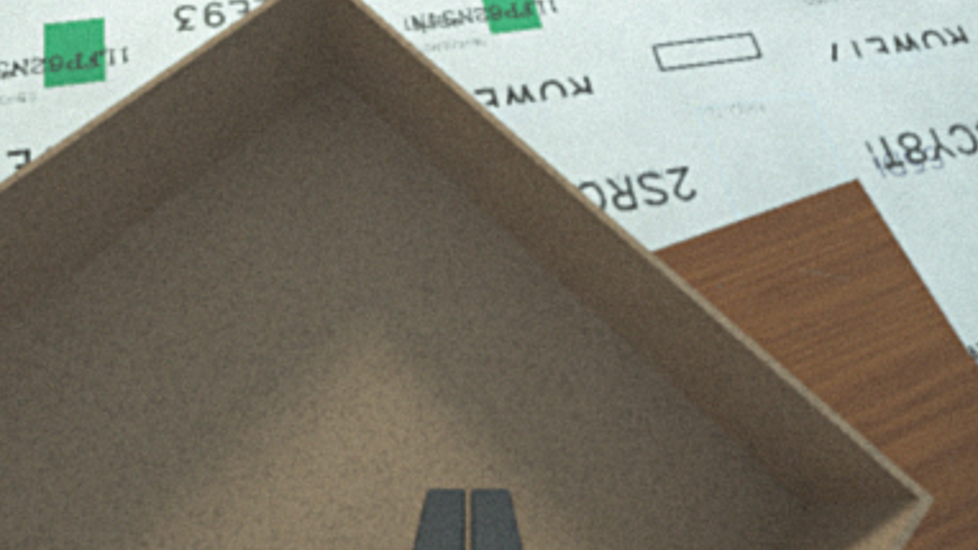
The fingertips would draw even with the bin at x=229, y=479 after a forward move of 4.7 inches.
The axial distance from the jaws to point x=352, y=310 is 6.2 inches.
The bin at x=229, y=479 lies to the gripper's left.
